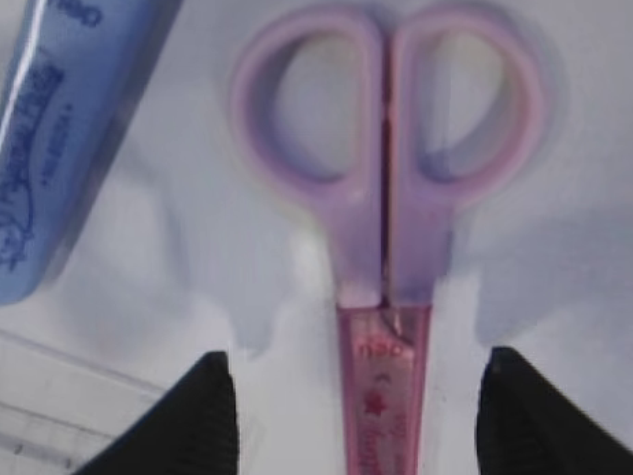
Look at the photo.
> Checking: how far is the pink scissors @ x=387, y=267 from my camera right now? Roughly is fine. Answer in a sentence.
Relative to the camera, the pink scissors @ x=387, y=267 sit at a depth of 13 centimeters.
> How far off is the point at x=167, y=219 from whoever took this picture? Roughly is fine. Answer in a sentence.
The point at x=167, y=219 has a depth from the camera of 13 centimeters.
> which one is more distant the point at x=188, y=114 or the point at x=22, y=342
Answer in a sentence.
Between the point at x=188, y=114 and the point at x=22, y=342, the more distant from the lens is the point at x=22, y=342.
> Distance of the point at x=199, y=185 from the lens? Roughly is fine. Answer in a sentence.
The z-distance from the camera to the point at x=199, y=185 is 13 centimeters.
> Looking at this photo, what's the depth of the point at x=396, y=466? Roughly is fine. Answer in a sentence.
The point at x=396, y=466 appears at a camera distance of 14 centimeters.
> How distant is the point at x=199, y=185 from the pink scissors @ x=387, y=267? Roughly is fine. Answer in a sentence.
Measured in 3D, the distance from the pink scissors @ x=387, y=267 to the point at x=199, y=185 is 4 centimeters.
